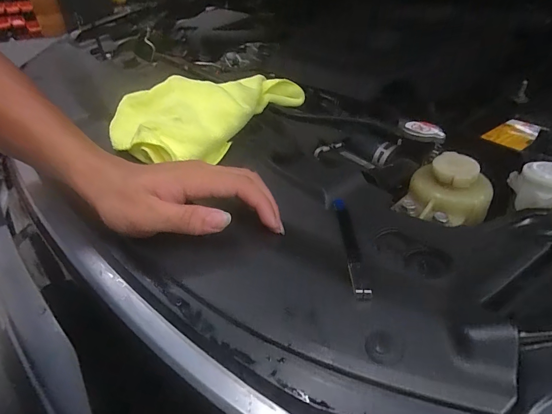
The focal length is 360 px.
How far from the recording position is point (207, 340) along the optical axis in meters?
0.226

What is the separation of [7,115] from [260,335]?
30.8 cm

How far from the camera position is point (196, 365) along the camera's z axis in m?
0.216

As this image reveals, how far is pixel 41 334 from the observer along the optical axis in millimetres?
313

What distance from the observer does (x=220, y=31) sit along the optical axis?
0.853 m

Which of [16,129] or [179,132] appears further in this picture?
[179,132]

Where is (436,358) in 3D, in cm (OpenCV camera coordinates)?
(8.4, 7.9, 18.6)

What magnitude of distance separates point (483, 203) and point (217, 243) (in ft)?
0.803

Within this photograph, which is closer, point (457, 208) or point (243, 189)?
point (243, 189)

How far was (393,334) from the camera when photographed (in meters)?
0.203

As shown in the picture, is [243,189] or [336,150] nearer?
[243,189]

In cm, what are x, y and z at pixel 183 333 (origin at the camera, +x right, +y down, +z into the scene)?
(-6.1, 8.3, 23.4)

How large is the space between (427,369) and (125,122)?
407 millimetres

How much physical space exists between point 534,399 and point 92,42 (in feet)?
3.288

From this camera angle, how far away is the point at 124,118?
1.433 ft

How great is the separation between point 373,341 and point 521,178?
0.807 feet

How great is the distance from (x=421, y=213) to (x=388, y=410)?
0.187 metres

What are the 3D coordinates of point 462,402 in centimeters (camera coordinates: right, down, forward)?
(9.1, 9.5, 17.4)

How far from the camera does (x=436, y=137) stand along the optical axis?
395mm

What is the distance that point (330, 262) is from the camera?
10.63 inches

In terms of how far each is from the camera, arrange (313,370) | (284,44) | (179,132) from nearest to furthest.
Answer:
1. (313,370)
2. (179,132)
3. (284,44)

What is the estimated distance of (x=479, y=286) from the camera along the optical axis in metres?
0.231

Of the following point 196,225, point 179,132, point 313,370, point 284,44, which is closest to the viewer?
point 313,370
